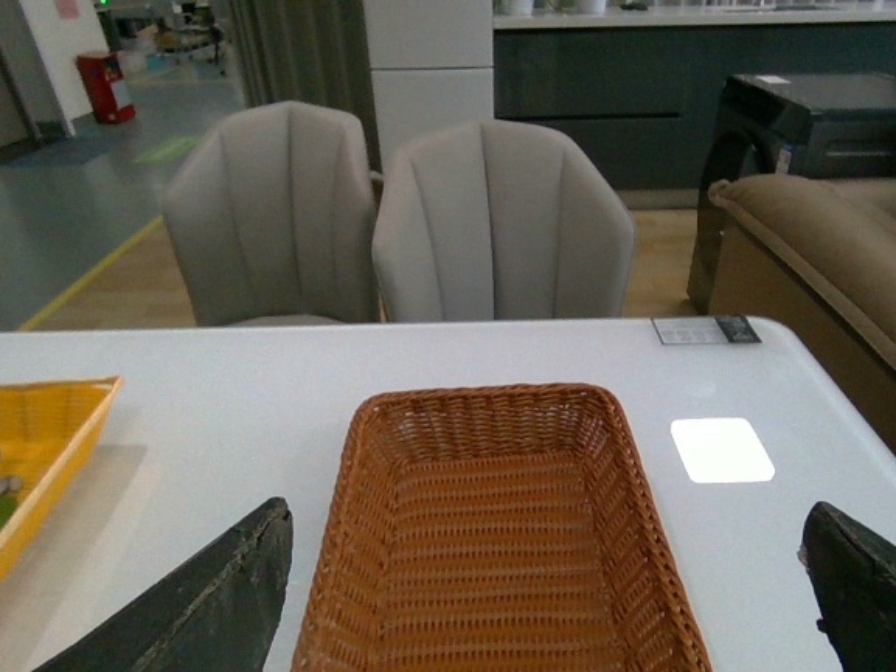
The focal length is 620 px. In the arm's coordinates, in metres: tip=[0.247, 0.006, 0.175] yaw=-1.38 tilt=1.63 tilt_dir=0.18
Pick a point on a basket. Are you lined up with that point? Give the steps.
Basket: at (334, 623)
Going straight down, the gripper lands: below the picture
Offset right in the picture ~ -0.119 m
Offset up in the picture ~ 0.202 m
Picture right, in the arm's axes = (cos(yaw), sin(yaw)) = (cos(-1.38), sin(-1.38)) = (0.190, -0.982)
Picture up, in the arm's axes = (-sin(yaw), cos(yaw)) = (0.982, 0.190)
Move = offset right * picture right + offset up * picture up = -0.119 * (0.190, -0.982) + 0.202 * (0.982, 0.190) = (0.176, 0.155) m
New position = tip + move = (0.247, 0.006) + (0.176, 0.155) = (0.423, 0.161) m
Distance to move = sqrt(0.176**2 + 0.155**2) = 0.235 m
Lined up (within 0.02 m)? 0.235 >= 0.02, so no
